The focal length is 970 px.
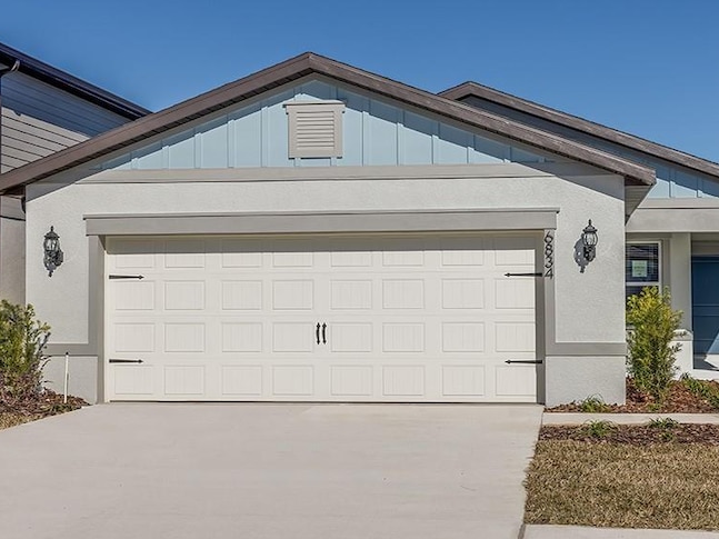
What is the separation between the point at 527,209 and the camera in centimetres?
1220

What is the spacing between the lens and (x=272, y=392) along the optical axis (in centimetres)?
1291

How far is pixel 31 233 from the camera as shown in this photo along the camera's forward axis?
13.4 meters

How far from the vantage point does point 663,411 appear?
11.6m

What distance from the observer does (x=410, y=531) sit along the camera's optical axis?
633 cm

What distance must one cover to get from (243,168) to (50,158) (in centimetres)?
254

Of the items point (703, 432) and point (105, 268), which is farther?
point (105, 268)

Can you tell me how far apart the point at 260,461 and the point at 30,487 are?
195cm

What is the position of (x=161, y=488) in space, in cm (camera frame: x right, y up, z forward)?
(-155, -172, 781)

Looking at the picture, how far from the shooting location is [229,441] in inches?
393

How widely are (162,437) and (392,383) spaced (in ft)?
11.1

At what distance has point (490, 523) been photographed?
6437mm

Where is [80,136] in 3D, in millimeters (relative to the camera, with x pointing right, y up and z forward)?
(-5637, 2706, 20295)

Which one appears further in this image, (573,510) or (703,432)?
(703,432)

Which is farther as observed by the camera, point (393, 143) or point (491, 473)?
point (393, 143)

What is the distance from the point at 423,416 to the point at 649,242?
8029 millimetres

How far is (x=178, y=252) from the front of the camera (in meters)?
13.2

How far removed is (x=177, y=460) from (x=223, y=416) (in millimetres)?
2811

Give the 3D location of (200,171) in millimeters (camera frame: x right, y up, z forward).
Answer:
(-2072, 1281, 12980)

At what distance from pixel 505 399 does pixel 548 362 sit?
775mm

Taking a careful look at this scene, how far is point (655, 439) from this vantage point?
953cm

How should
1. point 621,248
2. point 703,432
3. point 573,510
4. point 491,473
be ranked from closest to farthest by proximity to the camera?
point 573,510 < point 491,473 < point 703,432 < point 621,248

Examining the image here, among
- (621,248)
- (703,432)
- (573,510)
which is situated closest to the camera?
(573,510)
